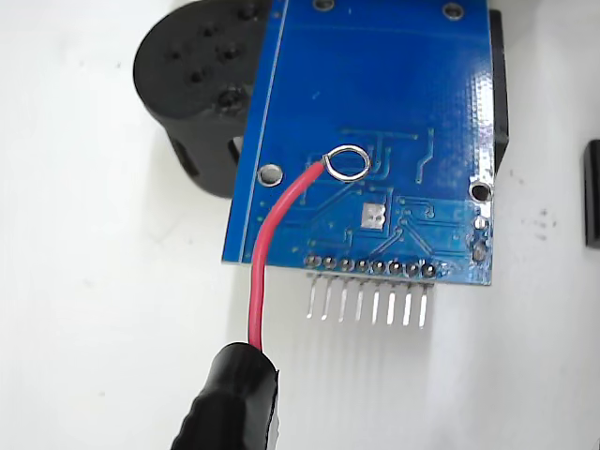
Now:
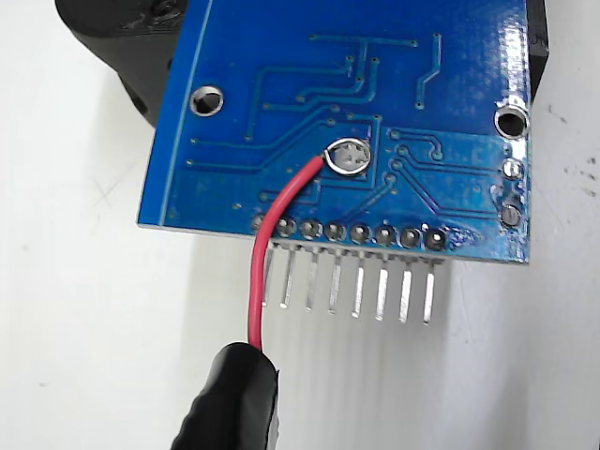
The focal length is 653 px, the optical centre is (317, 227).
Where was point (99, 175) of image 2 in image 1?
[155, 224]
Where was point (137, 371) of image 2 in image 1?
[192, 378]
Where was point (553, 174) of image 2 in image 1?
[512, 224]
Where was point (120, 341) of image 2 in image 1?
[178, 355]
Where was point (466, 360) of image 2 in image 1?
[447, 363]
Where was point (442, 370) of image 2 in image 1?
[429, 371]
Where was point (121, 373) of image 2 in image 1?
[179, 380]
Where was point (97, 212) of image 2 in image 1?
[154, 253]
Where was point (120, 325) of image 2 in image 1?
[177, 342]
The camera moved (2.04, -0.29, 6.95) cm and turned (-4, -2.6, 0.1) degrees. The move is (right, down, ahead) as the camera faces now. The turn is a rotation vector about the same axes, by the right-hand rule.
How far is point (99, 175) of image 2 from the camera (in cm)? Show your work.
Match in image 1: (155, 224)
Lens distortion: too large to triangulate
Depth by eye ≈ 23.9 cm
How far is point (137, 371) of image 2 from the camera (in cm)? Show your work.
Match in image 1: (192, 378)
Lens distortion: too large to triangulate
Depth by eye ≈ 21.4 cm
